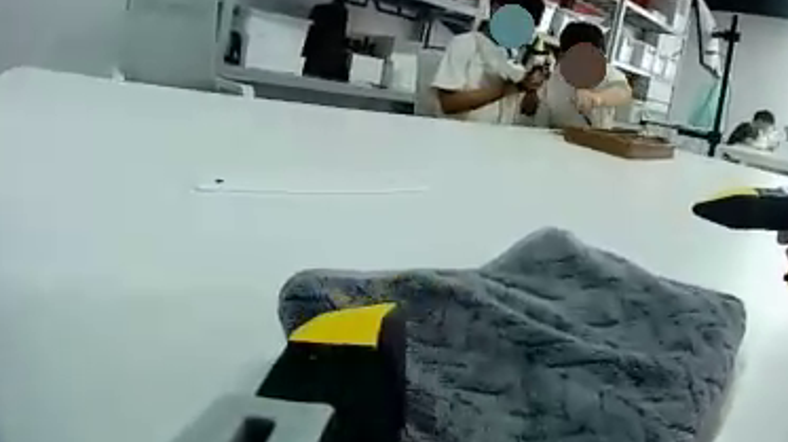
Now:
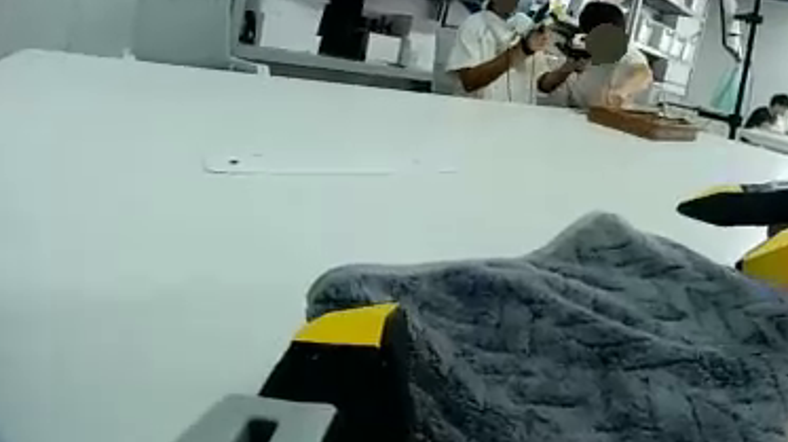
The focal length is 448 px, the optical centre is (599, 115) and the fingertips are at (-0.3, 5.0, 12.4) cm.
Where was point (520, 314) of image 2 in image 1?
[460, 315]
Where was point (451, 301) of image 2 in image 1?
[399, 302]
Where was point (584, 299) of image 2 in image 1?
[519, 305]
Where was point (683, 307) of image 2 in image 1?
[615, 315]
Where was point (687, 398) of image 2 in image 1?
[599, 393]
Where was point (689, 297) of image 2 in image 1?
[623, 306]
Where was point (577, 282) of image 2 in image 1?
[517, 290]
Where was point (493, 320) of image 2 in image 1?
[436, 320]
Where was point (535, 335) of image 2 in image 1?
[471, 333]
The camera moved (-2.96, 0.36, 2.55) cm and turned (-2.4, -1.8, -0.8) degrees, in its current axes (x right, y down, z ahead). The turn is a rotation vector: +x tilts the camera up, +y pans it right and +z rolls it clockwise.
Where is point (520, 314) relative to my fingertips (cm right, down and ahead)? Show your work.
Same point in image 1: (460, 315)
Lens distortion: too large to triangulate
Depth by eye ≈ 17.7 cm
Right of the camera ≈ -3.4 cm
Down from the camera ≈ 8.5 cm
From the fingertips = (right, down, depth) - fingertips = (-3.4, 8.5, 17.7) - (-0.3, 5.0, 12.4) = (-3.1, 3.5, 5.3) cm
Between the fingers? no
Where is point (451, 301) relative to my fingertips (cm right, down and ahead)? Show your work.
Same point in image 1: (399, 302)
Lens distortion: too large to triangulate
Depth by eye ≈ 16.8 cm
Right of the camera ≈ -6.2 cm
Down from the camera ≈ 7.8 cm
From the fingertips = (right, down, depth) - fingertips = (-6.2, 7.8, 16.8) - (-0.3, 5.0, 12.4) = (-5.9, 2.8, 4.4) cm
Between the fingers? no
